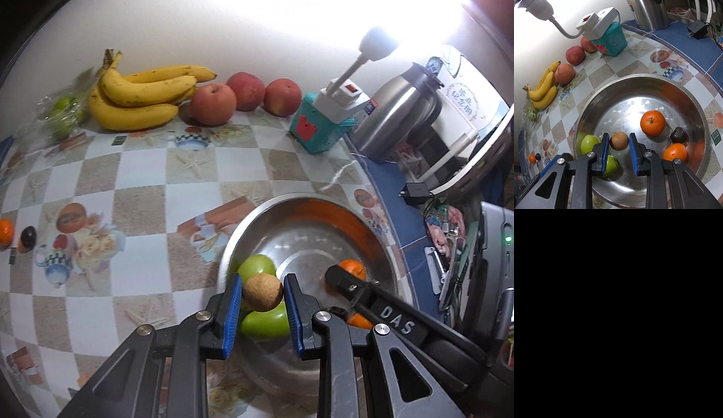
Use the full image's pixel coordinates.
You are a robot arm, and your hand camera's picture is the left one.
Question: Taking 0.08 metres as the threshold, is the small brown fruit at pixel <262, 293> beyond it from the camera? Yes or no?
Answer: yes

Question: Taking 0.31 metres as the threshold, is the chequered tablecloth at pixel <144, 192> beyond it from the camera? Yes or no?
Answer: no

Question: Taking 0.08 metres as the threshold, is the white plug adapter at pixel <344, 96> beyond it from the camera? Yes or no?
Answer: yes

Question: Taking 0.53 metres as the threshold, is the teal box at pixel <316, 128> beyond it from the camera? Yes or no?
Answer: no

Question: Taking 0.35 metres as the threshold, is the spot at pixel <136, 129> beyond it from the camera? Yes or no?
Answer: no

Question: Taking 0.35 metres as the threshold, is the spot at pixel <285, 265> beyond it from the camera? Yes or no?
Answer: no

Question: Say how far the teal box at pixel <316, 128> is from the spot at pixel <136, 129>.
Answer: 0.278 metres

